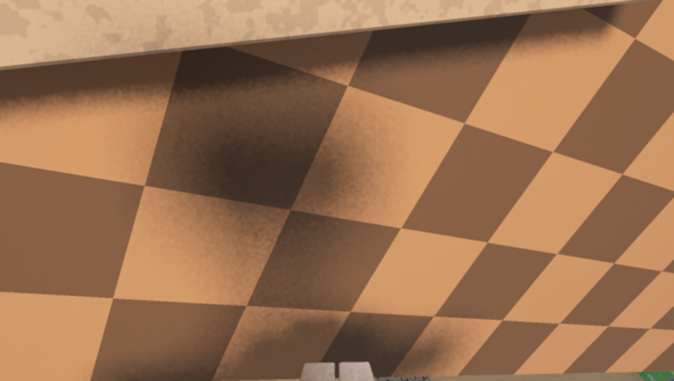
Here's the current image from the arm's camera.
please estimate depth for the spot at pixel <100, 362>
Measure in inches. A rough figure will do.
6 inches.
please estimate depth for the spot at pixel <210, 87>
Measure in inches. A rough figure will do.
4 inches.
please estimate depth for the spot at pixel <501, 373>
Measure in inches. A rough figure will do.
9 inches.
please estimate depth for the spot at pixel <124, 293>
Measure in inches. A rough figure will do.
5 inches.
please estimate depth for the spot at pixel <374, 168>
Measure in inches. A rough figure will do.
5 inches.
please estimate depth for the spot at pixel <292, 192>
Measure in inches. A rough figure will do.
5 inches.
